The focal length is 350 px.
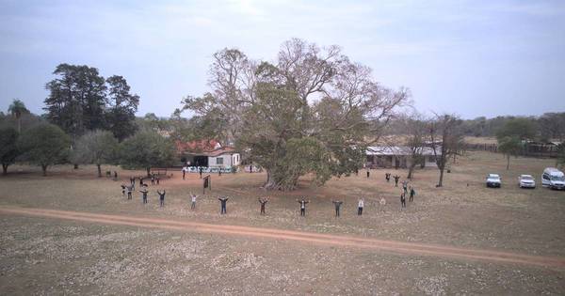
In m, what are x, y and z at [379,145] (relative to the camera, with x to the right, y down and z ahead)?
(8.17, -0.24, 29.59)

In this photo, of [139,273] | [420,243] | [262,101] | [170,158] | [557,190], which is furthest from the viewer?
[170,158]

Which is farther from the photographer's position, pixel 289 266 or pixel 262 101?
pixel 262 101

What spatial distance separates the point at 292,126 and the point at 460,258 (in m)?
14.3

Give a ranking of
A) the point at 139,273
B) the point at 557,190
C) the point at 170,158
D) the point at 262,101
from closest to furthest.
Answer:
the point at 139,273 < the point at 262,101 < the point at 557,190 < the point at 170,158

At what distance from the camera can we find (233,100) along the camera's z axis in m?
28.0

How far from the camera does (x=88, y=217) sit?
20125mm

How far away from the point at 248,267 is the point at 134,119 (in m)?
47.0

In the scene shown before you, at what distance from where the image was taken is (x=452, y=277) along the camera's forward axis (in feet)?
39.5

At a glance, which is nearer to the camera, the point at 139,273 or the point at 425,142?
the point at 139,273

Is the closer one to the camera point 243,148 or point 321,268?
point 321,268

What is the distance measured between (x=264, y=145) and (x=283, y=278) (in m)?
15.9

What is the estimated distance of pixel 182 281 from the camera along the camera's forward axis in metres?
12.0

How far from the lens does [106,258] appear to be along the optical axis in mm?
13906

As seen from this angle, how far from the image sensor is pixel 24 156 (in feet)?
122

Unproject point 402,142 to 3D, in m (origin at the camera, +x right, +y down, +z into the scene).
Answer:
(15.10, -0.71, 44.41)

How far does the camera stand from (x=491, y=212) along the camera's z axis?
21406 mm

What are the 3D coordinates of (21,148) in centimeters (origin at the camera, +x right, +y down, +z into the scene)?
(-2732, 10, 3691)

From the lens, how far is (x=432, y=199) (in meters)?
25.8

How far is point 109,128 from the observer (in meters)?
51.5

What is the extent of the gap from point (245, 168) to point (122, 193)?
1899 centimetres

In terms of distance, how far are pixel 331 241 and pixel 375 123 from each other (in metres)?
14.0

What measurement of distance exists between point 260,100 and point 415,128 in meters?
24.5
